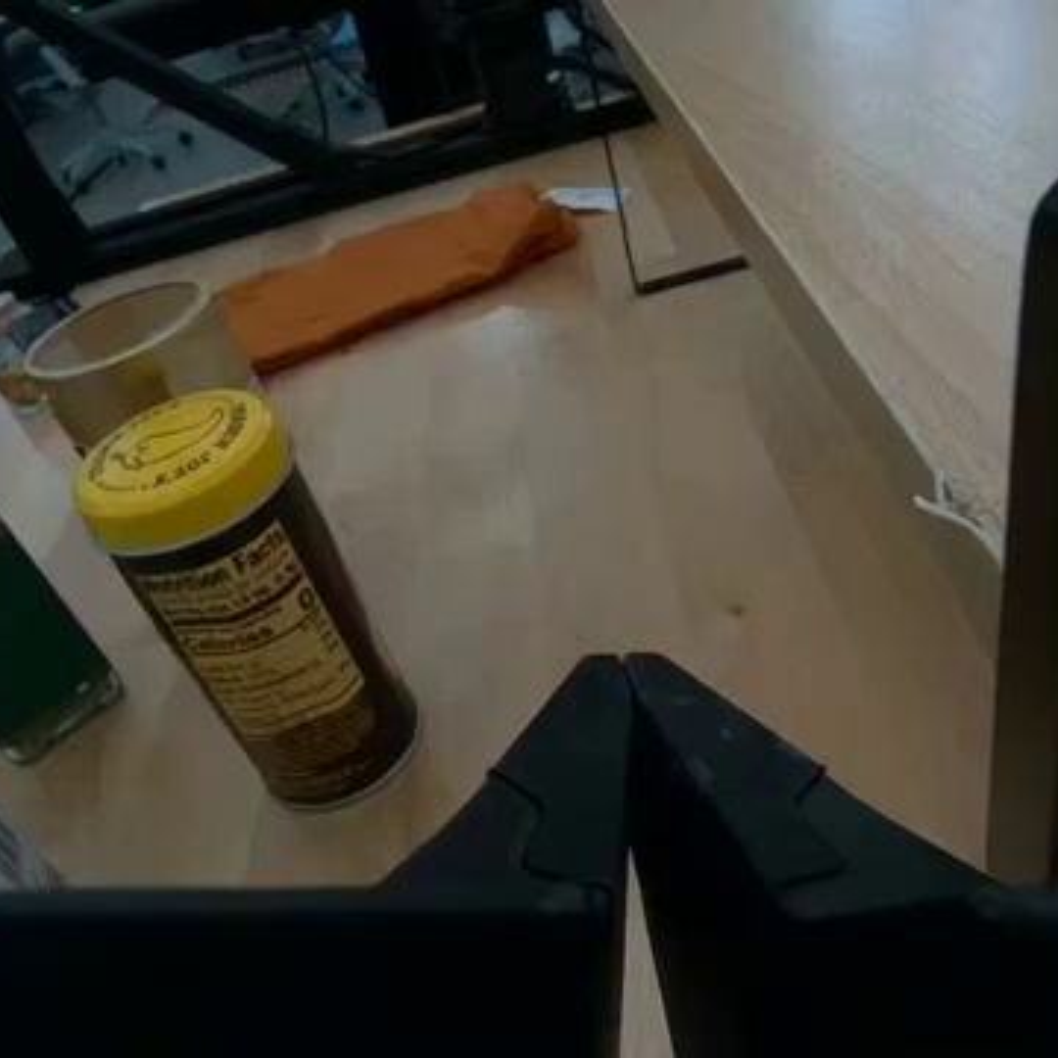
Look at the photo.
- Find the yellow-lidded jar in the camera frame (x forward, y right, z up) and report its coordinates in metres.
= (0.207, -0.074, 0.005)
